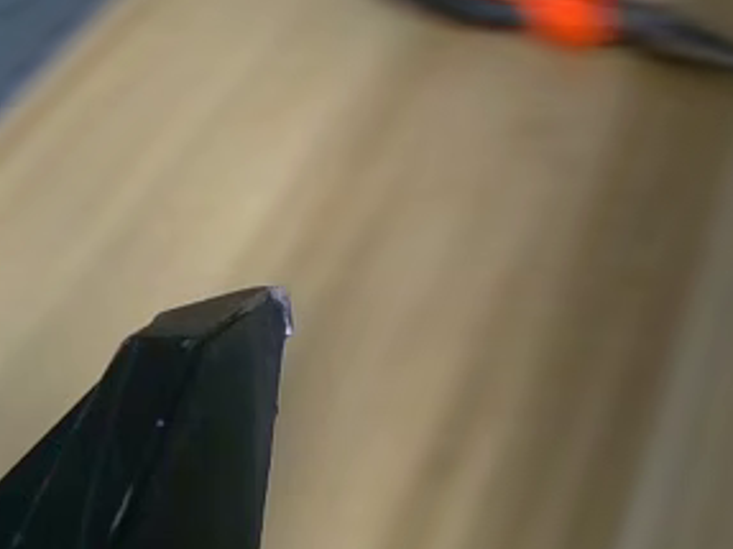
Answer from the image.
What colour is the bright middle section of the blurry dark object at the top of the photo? The bright middle section is orange.
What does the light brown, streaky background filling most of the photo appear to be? It appears to be a wooden or wood-grain surface.
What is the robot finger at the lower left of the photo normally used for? It is normally used for gripping and holding objects.
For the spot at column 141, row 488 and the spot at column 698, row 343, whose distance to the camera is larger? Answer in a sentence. That's the spot at column 698, row 343.
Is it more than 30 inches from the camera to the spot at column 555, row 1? No.
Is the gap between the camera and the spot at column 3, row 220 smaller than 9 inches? No.
